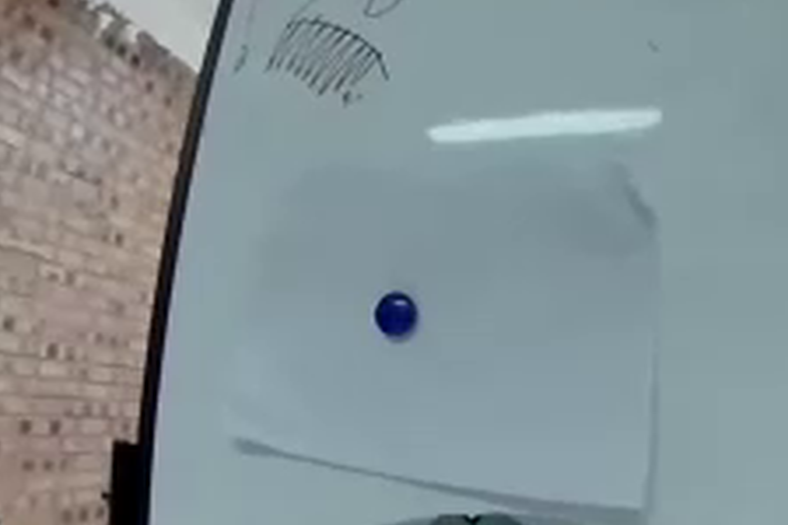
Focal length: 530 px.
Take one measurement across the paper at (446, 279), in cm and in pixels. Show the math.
Physical size: about 21.5 cm
Edge pixels: (437, 483), (453, 154)
Apparent size = sqrt((453 - 437)^2 + (483 - 154)^2) = 329 px
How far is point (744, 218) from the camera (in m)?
0.29
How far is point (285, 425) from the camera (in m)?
0.35
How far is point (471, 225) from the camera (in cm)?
34.3
